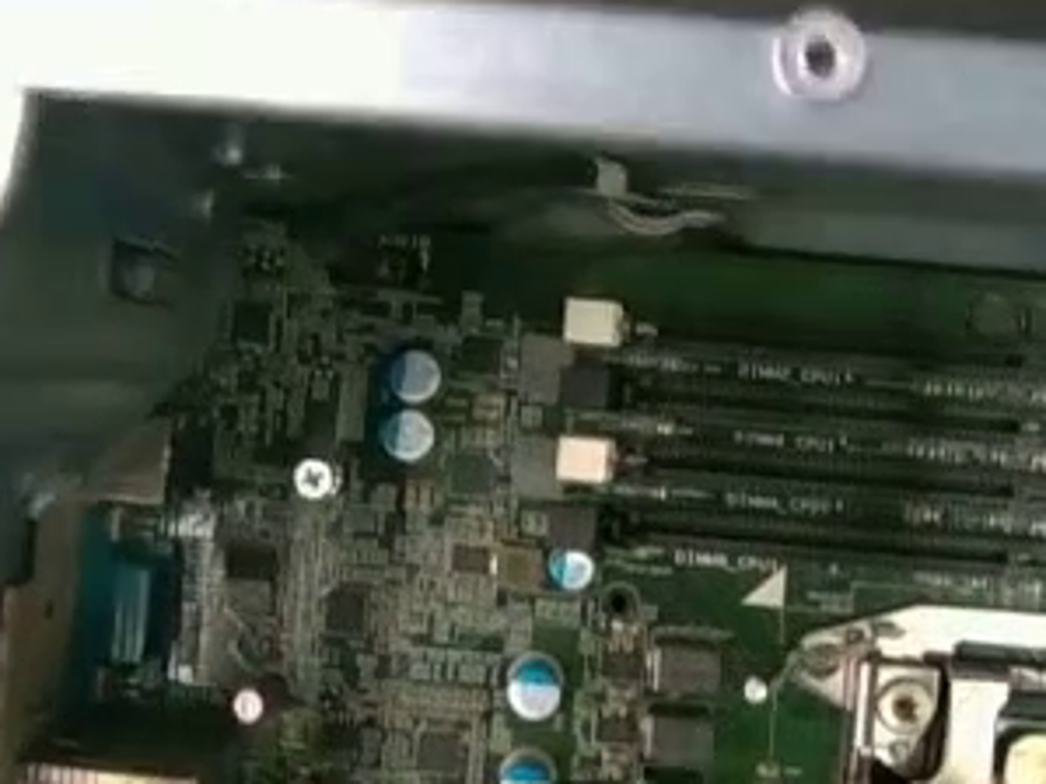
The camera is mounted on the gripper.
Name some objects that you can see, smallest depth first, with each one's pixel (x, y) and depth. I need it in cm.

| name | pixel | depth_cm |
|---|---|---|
| blue silver capacitor | [533, 687] | 21.0 |
| blue silver capacitor | [407, 435] | 21.2 |
| blue silver capacitor | [414, 376] | 21.3 |

